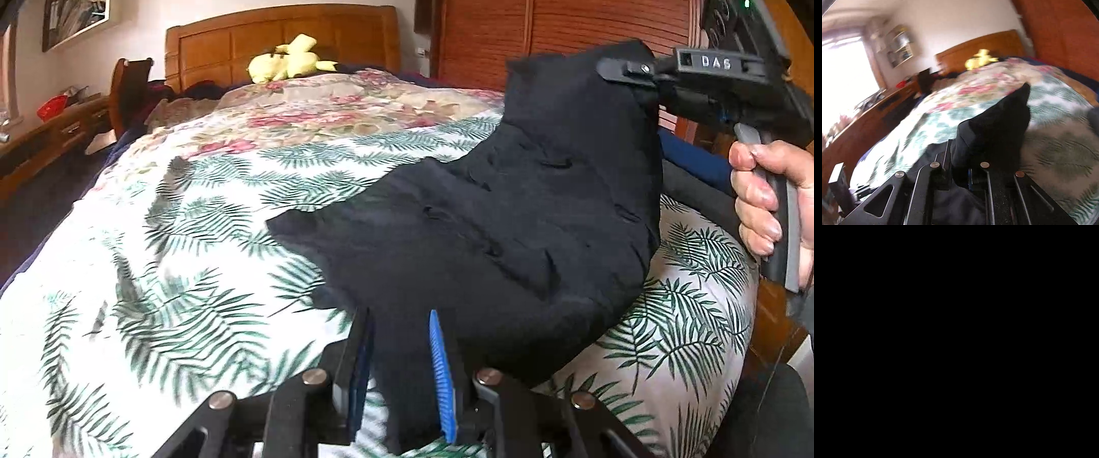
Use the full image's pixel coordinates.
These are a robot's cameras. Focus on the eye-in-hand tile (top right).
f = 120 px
> Looking at this photo, is point (1015, 23) or the low desk seen at (867, 119) farther from where the picture was taken?
Point (1015, 23)
> How far is point (889, 37) from where the picture was taken? A rough figure will do.
169 cm
> Depth check: which is nearer the camera, point (891, 27) or point (1000, 66)?
Point (1000, 66)
> How far back from the lens is point (950, 203)? A rough figure will do.
20 cm
> I want to know how far point (1038, 34) is from the camera. A rough figure will do.
86 cm
> Please estimate how far the low desk seen at (867, 119) lies from point (889, 37). A rough figure will do.
185 cm
> Depth reading at point (903, 72)? A rough figure will do.
217 cm
> Using depth, how far is point (903, 72) from point (1000, 66)? A rough figure will do.
198 cm
